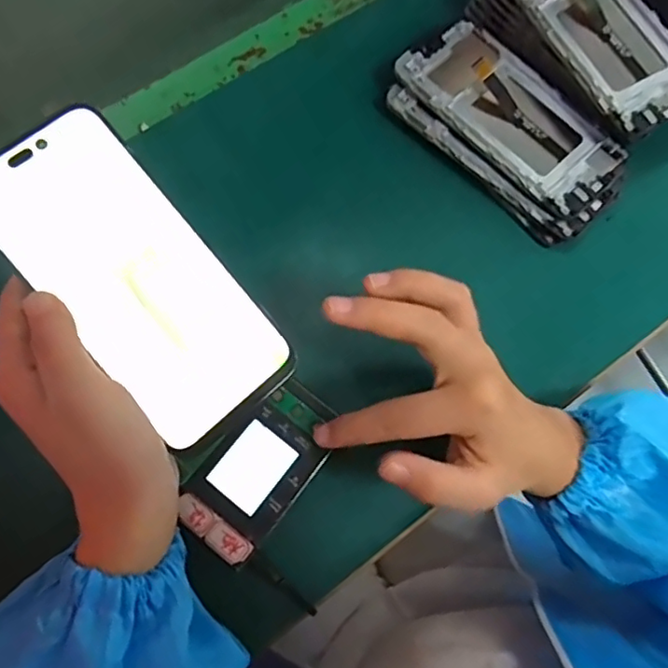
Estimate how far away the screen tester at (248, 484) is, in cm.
30.9
